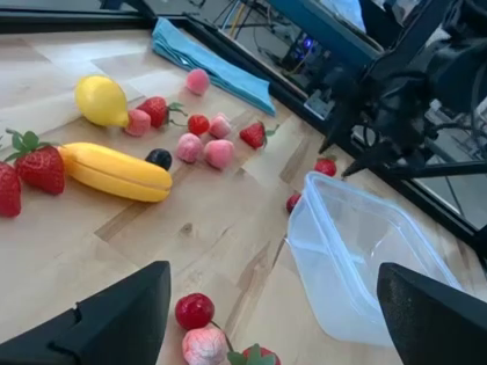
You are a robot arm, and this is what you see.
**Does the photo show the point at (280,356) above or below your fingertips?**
In the photo, the point at (280,356) is below the fingertips.

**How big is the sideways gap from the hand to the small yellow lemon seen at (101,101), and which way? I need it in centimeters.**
The side-to-side move that centers the gripper on the small yellow lemon seen at (101,101) is 16.4 centimeters to the left.

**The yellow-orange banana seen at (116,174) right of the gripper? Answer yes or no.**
No

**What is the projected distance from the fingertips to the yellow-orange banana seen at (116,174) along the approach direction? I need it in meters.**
Along where the gripper points, the separation between its tips and the yellow-orange banana seen at (116,174) is 0.230 meters.

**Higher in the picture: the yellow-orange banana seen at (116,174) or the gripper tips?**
The yellow-orange banana seen at (116,174) is higher in the picture.

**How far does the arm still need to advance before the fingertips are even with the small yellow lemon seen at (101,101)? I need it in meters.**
Projected onto the approach axis, the distance from the fingertips to the small yellow lemon seen at (101,101) comes to 0.325 meters.

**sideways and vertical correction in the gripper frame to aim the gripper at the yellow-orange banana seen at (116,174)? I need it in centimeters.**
The sideways and vertical offset from the gripper's axis to the yellow-orange banana seen at (116,174) is 12.3 centimeters to the left and 2.7 centimeters down.

